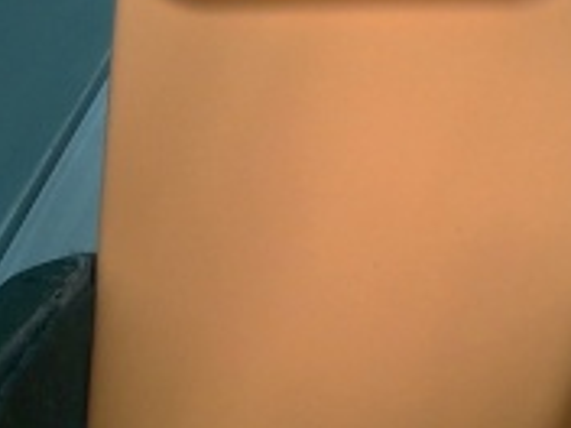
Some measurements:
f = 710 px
### Taking depth into account, what's the distance between the spot at pixel 303,76 and the spot at pixel 416,1, in centimeters?
around 2 cm

### Taking depth into account, what's the distance between the spot at pixel 66,228 and the spot at pixel 332,423, in centimeters?
around 11 cm

### Taking depth into account, what's the distance between the spot at pixel 60,293 and the spot at pixel 199,134, in centimeters?
around 3 cm

### How much farther away does the spot at pixel 66,228 sit than the spot at pixel 342,21, in centimeters?
around 8 cm

### depth of the spot at pixel 303,76
(in centimeters)
around 9 cm

### Compute the depth of the spot at pixel 199,134 in camera coordinates. (in centimeters)
around 9 cm

### Depth estimate for the spot at pixel 416,1, please. (in centimeters)
around 10 cm

